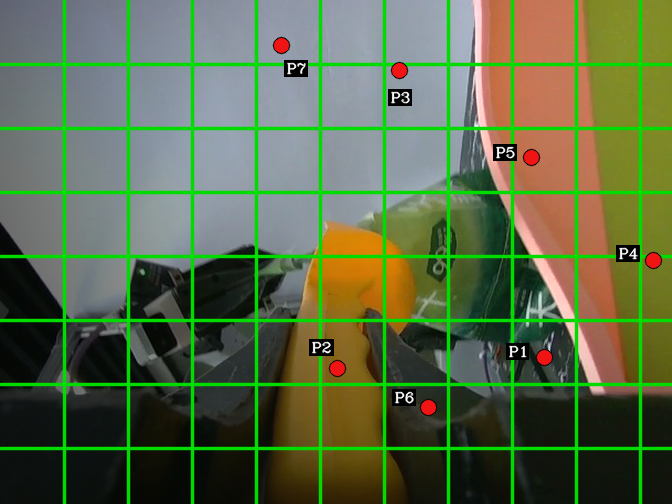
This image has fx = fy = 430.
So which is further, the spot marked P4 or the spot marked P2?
spot marked P4
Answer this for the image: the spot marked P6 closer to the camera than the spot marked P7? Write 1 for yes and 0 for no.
1
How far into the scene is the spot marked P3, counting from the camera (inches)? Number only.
27.6
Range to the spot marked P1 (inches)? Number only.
19.9
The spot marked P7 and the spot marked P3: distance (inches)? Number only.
7.5
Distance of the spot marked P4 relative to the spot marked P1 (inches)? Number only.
13.1
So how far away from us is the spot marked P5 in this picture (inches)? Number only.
8.2
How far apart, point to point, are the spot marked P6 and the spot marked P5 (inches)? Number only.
6.9
